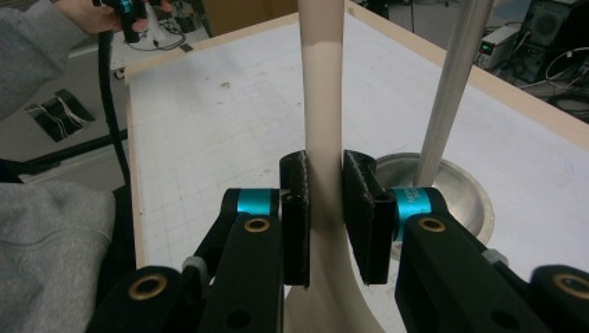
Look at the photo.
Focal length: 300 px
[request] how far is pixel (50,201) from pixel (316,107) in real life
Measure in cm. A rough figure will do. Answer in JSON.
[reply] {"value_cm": 47}
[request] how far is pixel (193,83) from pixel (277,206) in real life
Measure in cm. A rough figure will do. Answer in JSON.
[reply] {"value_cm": 55}
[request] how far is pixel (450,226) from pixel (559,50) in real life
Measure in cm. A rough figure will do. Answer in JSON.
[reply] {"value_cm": 181}
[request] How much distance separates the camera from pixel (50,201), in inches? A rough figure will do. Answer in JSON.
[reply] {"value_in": 16}
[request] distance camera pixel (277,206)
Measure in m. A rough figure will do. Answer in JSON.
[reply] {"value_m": 0.08}
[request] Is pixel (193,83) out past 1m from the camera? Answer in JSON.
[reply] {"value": false}
